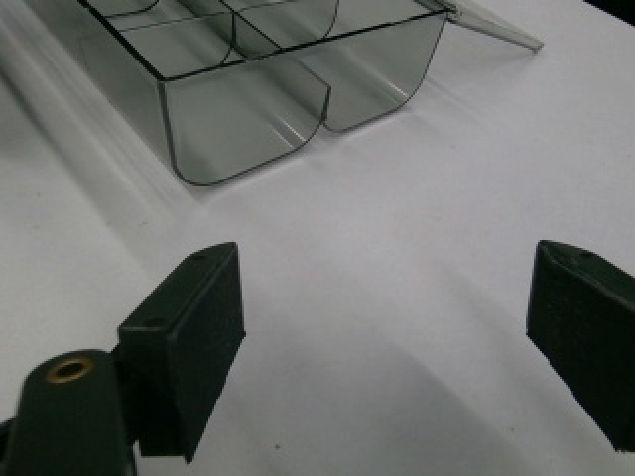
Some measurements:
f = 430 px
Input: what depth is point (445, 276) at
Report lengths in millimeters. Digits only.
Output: 142
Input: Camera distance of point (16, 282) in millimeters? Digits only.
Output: 122
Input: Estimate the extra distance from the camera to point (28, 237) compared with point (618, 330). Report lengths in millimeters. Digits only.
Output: 69
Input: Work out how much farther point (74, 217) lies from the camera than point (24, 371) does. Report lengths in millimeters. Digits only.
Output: 30
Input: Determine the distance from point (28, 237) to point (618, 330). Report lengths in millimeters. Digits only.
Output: 147
